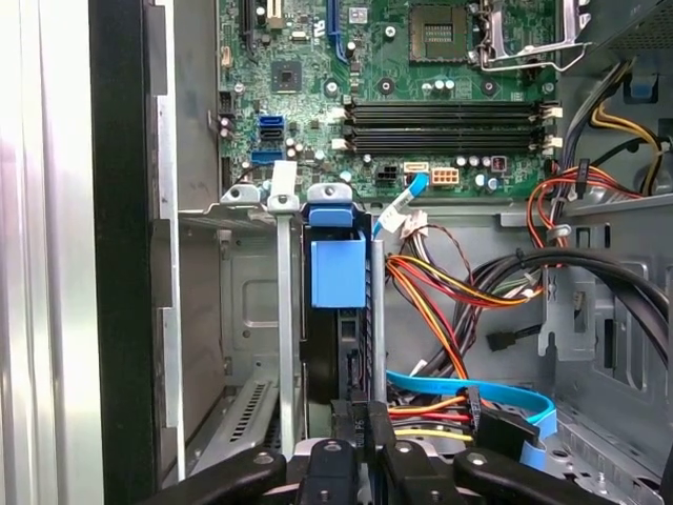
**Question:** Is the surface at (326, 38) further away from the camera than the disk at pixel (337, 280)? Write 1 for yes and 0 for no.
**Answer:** 1

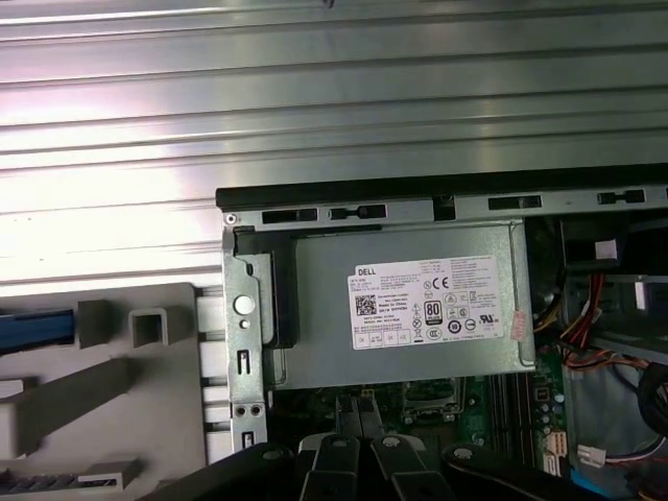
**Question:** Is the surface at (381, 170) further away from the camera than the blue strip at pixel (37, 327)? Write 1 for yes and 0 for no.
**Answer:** 1

